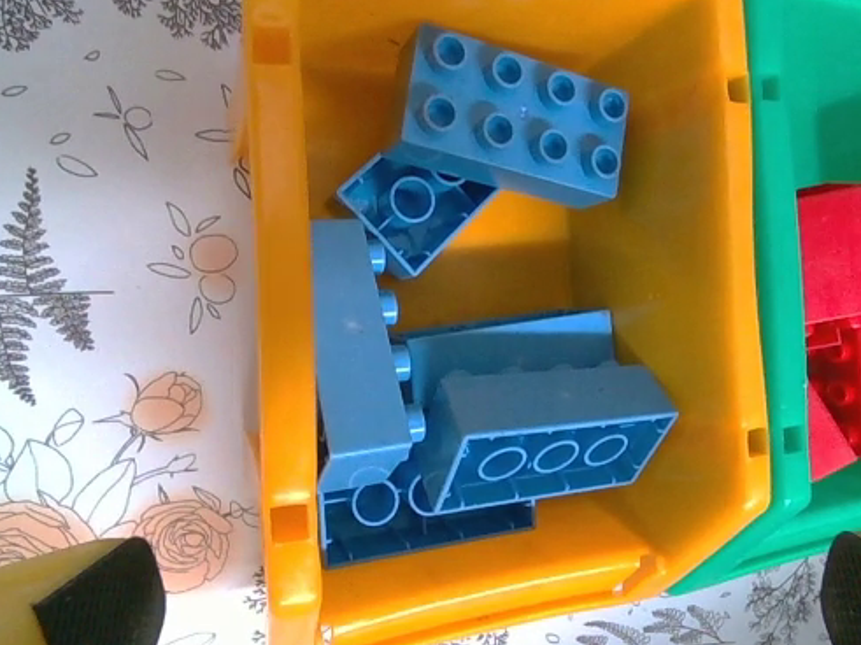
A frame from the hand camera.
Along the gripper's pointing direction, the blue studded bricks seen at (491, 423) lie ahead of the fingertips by 2.5 inches.
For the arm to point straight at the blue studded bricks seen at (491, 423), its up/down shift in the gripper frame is 0.8 inches down.
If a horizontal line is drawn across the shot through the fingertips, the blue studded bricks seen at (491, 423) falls above it.
